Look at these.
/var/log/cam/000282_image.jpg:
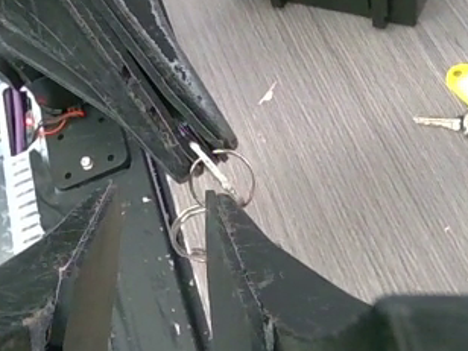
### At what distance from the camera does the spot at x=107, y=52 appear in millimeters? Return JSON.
{"value_mm": 137}

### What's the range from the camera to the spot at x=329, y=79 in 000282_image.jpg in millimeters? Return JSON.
{"value_mm": 478}

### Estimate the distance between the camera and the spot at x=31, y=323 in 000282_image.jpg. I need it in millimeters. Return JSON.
{"value_mm": 65}

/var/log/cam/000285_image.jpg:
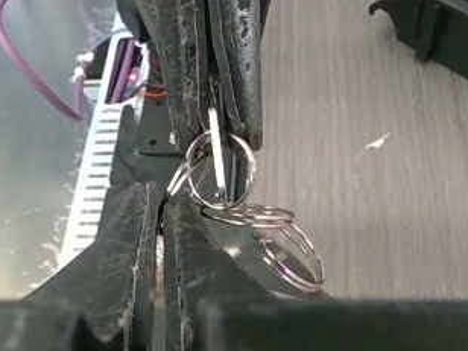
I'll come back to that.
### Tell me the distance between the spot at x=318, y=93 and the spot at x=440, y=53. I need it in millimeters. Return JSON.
{"value_mm": 100}

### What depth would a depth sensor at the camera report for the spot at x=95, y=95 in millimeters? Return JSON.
{"value_mm": 534}

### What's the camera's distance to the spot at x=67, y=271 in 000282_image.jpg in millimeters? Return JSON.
{"value_mm": 90}

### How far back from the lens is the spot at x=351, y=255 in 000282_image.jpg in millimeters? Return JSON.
{"value_mm": 422}

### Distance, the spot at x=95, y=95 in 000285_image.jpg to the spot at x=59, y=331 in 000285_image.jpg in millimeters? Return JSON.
{"value_mm": 513}

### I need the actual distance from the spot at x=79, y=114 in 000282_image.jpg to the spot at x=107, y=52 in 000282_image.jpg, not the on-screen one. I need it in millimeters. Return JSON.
{"value_mm": 388}

